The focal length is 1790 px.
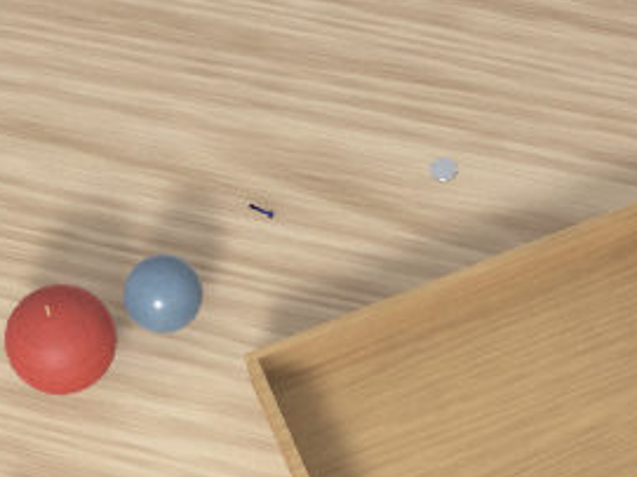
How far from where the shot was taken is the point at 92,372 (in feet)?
4.050

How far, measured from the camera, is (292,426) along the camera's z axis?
124.2 cm

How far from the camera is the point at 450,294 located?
4.131 feet

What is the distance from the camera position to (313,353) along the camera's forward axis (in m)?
1.252

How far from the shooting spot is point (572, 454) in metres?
1.214

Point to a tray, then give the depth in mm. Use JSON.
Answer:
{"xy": [532, 442], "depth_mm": 1221}

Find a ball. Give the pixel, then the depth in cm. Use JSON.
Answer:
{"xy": [163, 294], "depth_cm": 124.9}

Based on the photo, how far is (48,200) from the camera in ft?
4.467

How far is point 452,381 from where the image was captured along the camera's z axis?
125.1 centimetres

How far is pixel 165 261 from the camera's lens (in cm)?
126.1
